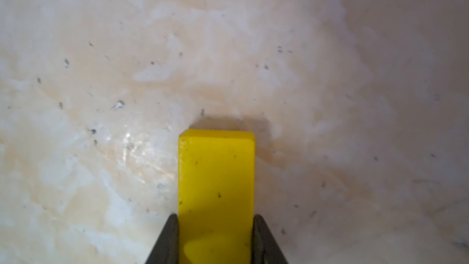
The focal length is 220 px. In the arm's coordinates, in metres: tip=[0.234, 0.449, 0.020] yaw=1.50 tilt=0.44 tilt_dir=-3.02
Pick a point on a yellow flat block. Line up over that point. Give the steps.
Yellow flat block: at (216, 204)
Where the gripper would land: (205, 232)
Offset right in the picture ≈ 0.005 m
Offset up in the picture ≈ 0.014 m
Picture right, in the arm's axes = (cos(yaw), sin(yaw)) = (cos(1.50), sin(1.50)) = (0.071, 0.997)
Picture up, in the arm's axes = (-sin(yaw), cos(yaw)) = (-0.997, 0.071)
Move = offset right × picture right + offset up × picture up = 0.005 × (0.071, 0.997) + 0.014 × (-0.997, 0.071) = (-0.014, 0.006) m
Target = tip + move = (0.234, 0.449) + (-0.014, 0.006) = (0.220, 0.455) m
Length of the move = √((-0.014)² + 0.006²) = 0.015 m
Lined up already (within 0.02 m)? 0.015 < 0.02, so yes
